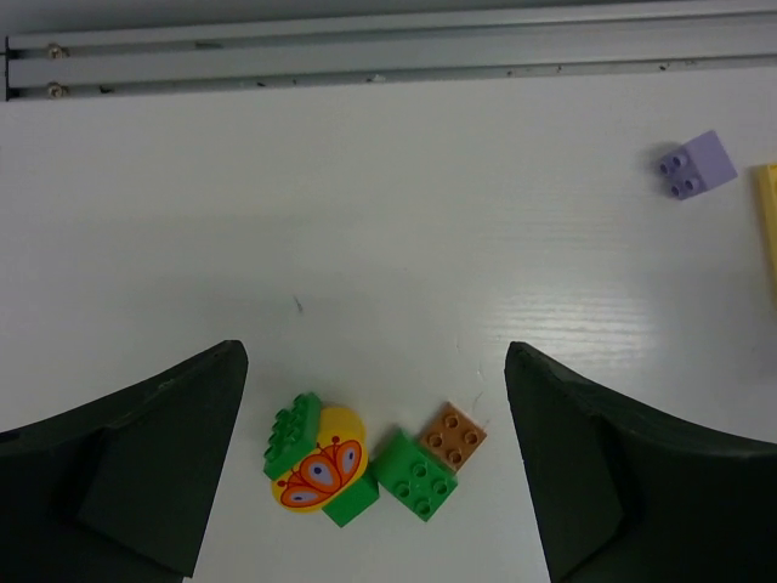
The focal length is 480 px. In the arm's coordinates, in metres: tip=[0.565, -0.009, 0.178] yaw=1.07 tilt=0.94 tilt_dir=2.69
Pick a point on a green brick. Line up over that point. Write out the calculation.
Green brick: at (295, 430)
Going straight down, the gripper lands at: (401, 335)
Offset right in the picture ≈ -0.058 m
Offset up in the picture ≈ -0.053 m
Picture right, in the arm's axes = (cos(yaw), sin(yaw)) = (cos(1.07), sin(1.07)) = (0.480, 0.877)
Picture up, in the arm's axes = (-sin(yaw), cos(yaw)) = (-0.877, 0.480)
Move = offset right · picture right + offset up · picture up = -0.058 · (0.480, 0.877) + (-0.053) · (-0.877, 0.480) = (0.019, -0.076) m
Goal = tip + move = (0.565, -0.009) + (0.019, -0.076) = (0.584, -0.085) m
Distance to move = √(0.019² + (-0.076)²) = 0.078 m
Lined up already (within 0.02 m)? 0.078 ≥ 0.02, so no
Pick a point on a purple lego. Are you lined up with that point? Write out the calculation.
Purple lego: at (697, 167)
Going straight down, the gripper lands at: (401, 335)
Offset right in the picture ≈ 0.177 m
Offset up in the picture ≈ 0.098 m
Picture right, in the arm's axes = (cos(yaw), sin(yaw)) = (cos(1.07), sin(1.07)) = (0.480, 0.877)
Picture up, in the arm's axes = (-sin(yaw), cos(yaw)) = (-0.877, 0.480)
Move = offset right · picture right + offset up · picture up = 0.177 · (0.480, 0.877) + 0.098 · (-0.877, 0.480) = (-0.001, 0.202) m
Goal = tip + move = (0.565, -0.009) + (-0.001, 0.202) = (0.564, 0.193) m
Distance to move = √((-0.001)² + 0.202²) = 0.202 m
Lined up (within 0.02 m)? 0.202 ≥ 0.02, so no
